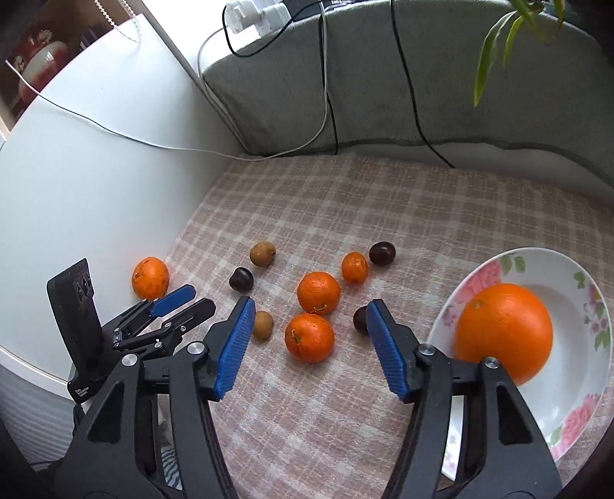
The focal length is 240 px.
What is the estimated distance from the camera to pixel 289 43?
8.08 inches

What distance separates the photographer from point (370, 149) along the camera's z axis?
0.30 meters

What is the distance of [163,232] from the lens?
0.37m

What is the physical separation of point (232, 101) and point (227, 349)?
40.4 cm

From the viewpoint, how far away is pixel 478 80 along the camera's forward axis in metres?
0.08

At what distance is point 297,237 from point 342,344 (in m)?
0.13

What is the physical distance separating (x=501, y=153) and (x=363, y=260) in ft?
0.69

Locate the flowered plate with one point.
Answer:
[576,276]

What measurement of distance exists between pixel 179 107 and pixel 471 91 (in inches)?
17.22

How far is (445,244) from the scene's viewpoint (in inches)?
7.55

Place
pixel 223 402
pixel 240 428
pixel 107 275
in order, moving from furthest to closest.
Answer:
1. pixel 107 275
2. pixel 223 402
3. pixel 240 428

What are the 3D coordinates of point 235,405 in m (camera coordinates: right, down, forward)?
(-0.072, 0.159, 0.183)

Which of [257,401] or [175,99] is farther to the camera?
[175,99]

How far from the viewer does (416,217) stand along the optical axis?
221mm

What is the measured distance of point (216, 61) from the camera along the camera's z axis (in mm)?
281

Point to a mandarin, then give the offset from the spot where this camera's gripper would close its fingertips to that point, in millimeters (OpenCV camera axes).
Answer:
(309, 337), offset (-1, 35, 39)

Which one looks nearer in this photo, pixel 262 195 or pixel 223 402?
pixel 223 402

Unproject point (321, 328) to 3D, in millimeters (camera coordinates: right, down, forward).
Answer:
(10, 65, 171)

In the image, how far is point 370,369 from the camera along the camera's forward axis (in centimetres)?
16.4
